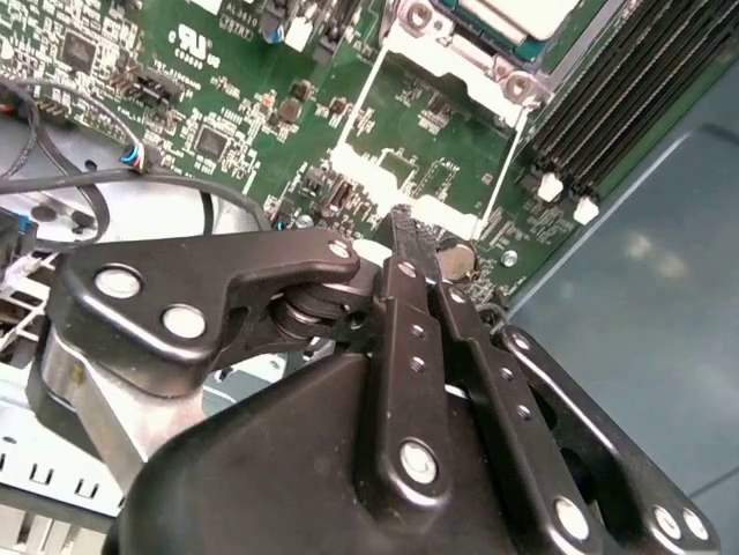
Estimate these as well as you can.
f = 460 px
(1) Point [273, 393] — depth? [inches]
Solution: about 2.8 inches
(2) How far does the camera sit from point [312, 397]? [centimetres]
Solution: about 7.2 centimetres
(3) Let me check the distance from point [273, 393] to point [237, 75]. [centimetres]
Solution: about 15.3 centimetres
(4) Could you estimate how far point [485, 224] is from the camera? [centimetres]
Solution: about 21.5 centimetres
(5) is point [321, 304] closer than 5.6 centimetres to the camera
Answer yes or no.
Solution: no
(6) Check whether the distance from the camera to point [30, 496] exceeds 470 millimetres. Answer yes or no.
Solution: no
